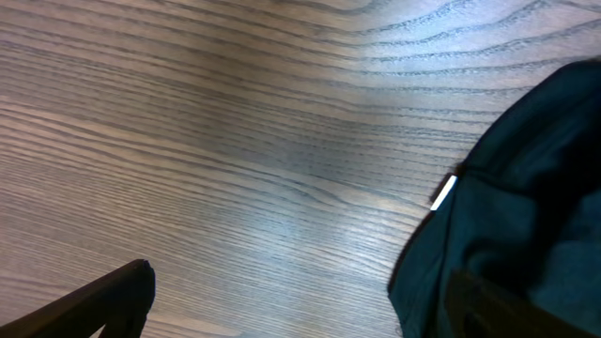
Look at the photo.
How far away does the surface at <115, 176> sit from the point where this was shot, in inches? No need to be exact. 9 inches.
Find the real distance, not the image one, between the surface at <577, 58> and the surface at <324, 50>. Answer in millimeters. 130 millimeters.
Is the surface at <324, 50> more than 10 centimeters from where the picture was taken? Yep.
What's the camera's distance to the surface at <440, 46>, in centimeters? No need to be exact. 16 centimeters.
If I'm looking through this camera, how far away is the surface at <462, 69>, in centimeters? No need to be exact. 16 centimeters.
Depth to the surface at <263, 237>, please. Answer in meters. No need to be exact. 0.22 meters.
